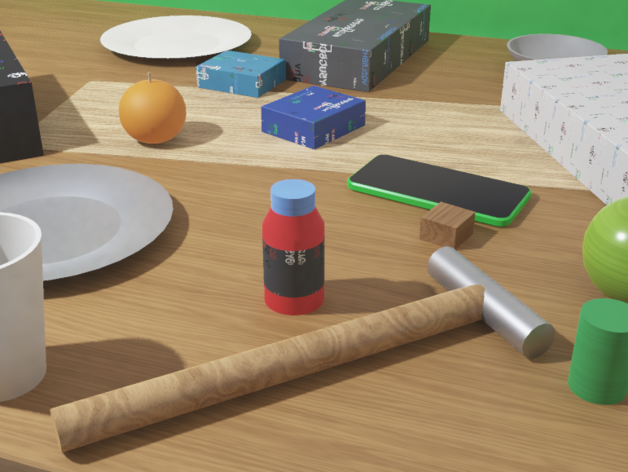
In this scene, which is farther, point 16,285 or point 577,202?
point 577,202

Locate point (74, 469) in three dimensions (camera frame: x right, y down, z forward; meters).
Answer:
(-0.132, 0.128, 0.466)

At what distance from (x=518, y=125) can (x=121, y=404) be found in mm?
570

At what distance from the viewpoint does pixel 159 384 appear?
0.490 m

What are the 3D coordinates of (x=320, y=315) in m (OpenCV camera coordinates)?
(0.005, 0.056, 0.595)

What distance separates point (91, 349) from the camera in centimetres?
56.1

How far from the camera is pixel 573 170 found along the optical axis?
790mm

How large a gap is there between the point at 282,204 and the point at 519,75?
1.388ft

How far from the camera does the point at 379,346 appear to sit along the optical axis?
54.4 cm

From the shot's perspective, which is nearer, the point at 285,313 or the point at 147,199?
the point at 285,313

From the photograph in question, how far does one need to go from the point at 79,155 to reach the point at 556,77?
0.487 m

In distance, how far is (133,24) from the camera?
1198 millimetres

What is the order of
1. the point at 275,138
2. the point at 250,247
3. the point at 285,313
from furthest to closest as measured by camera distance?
the point at 275,138, the point at 250,247, the point at 285,313

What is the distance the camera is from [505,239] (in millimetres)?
690

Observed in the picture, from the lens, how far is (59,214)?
0.718m

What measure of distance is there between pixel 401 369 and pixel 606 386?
0.124 m

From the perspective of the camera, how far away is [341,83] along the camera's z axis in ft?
3.287

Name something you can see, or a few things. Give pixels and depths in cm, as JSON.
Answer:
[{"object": "box", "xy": [241, 73], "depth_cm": 96.8}, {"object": "hammer", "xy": [310, 354], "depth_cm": 52.3}, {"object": "plate", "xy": [83, 212], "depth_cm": 72.2}, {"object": "cylinder", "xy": [604, 350], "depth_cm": 49.5}]
